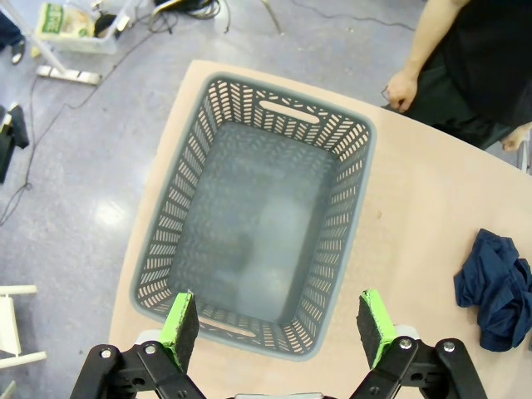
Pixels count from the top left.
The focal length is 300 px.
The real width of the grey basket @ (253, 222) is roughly 0.226 meters.
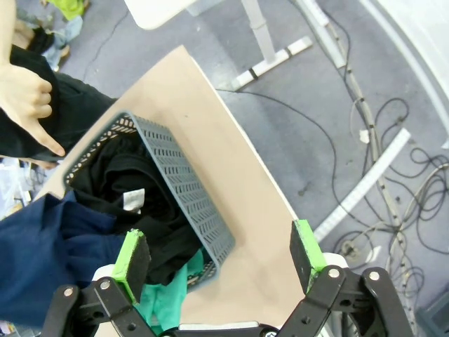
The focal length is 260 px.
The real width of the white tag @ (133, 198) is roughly 0.031 meters.
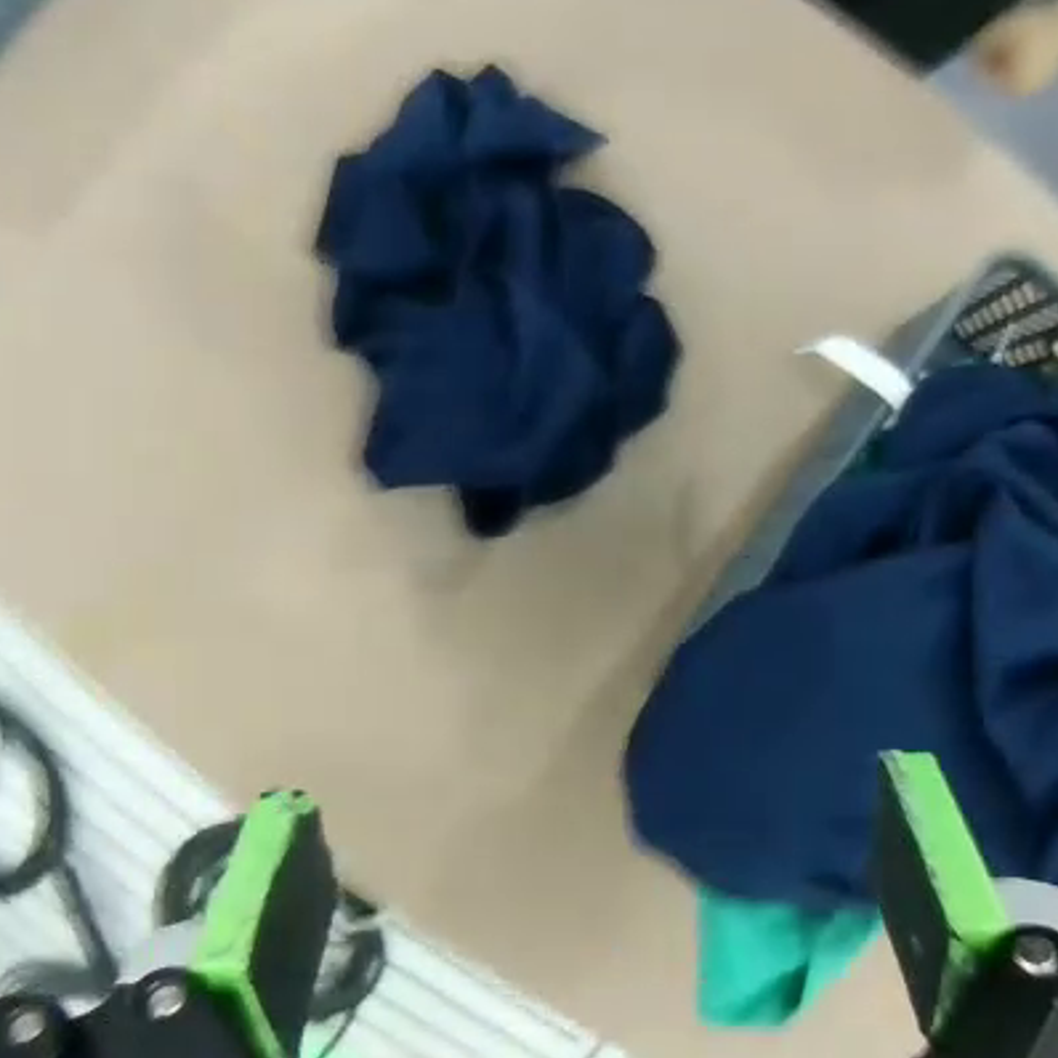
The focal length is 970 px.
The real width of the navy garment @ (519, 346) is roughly 0.170 meters.
